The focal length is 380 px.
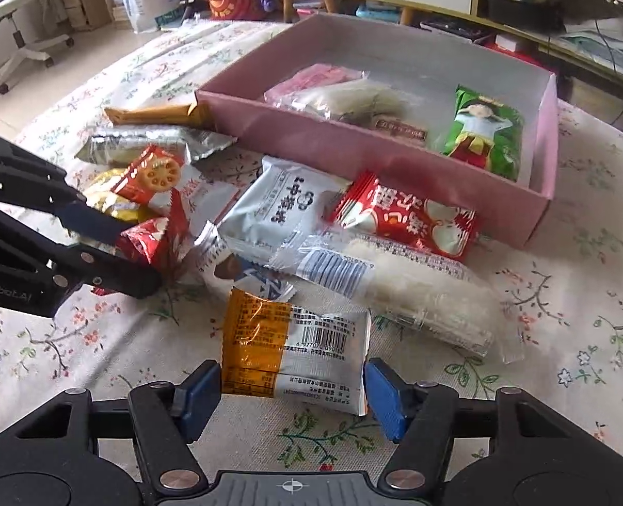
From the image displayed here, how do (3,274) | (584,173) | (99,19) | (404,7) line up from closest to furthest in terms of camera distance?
(3,274) → (584,173) → (404,7) → (99,19)

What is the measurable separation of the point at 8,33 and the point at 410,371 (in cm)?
263.3

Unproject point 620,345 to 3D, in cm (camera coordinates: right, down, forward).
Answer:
(18.4, 5.1, 16.8)

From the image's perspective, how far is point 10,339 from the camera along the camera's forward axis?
19.4 cm

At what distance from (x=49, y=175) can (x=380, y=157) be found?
20.4 cm

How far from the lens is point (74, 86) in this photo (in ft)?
4.274

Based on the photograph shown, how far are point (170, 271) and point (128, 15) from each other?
196.3 cm

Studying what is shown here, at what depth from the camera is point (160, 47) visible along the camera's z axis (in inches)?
18.24

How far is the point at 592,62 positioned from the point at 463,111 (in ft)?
2.869

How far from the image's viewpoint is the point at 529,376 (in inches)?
6.57

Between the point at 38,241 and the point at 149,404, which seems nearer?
the point at 149,404

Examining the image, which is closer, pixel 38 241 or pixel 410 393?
pixel 410 393

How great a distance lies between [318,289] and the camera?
8.10 inches

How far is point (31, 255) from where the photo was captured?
0.131 m

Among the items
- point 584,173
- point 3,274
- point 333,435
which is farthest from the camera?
point 584,173

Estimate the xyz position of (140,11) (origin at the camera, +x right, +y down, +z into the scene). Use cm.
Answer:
(-80.2, -118.6, 145.8)

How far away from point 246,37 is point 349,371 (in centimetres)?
44.9

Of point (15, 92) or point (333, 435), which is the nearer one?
point (333, 435)

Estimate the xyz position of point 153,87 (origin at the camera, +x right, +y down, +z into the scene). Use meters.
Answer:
(-0.175, -0.190, 0.381)

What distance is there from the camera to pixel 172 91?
0.362 m

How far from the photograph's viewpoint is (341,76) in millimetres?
298

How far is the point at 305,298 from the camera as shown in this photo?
0.668 ft

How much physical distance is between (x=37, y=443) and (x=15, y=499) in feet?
0.057
